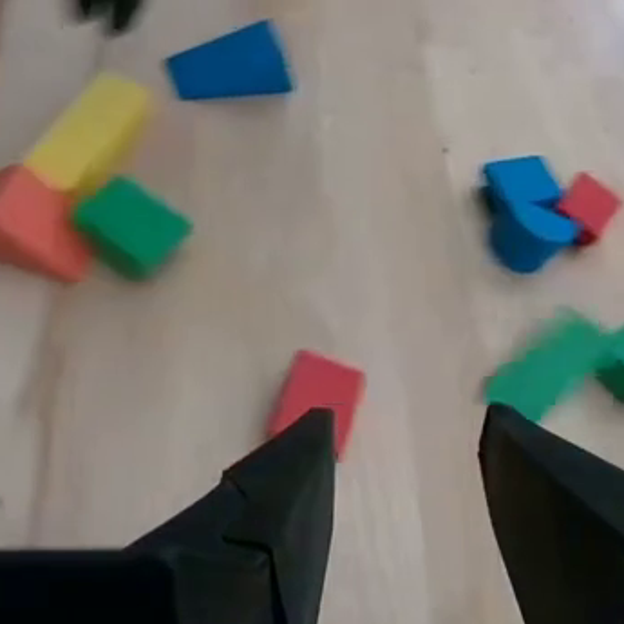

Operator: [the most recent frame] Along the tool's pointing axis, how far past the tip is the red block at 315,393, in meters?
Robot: 0.110 m
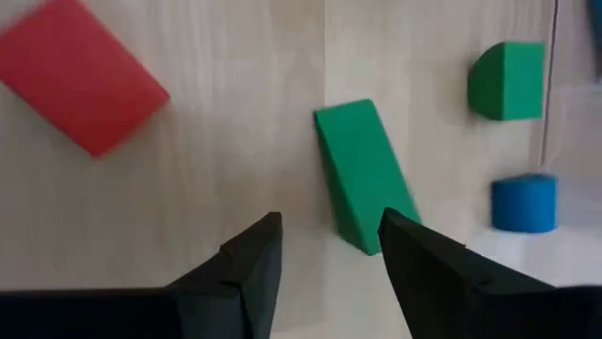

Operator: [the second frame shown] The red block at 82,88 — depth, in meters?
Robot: 0.087 m
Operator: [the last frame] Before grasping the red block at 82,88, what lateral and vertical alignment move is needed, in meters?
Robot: Left by 0.074 m; up by 0.047 m
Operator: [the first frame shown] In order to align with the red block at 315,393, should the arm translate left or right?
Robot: Left
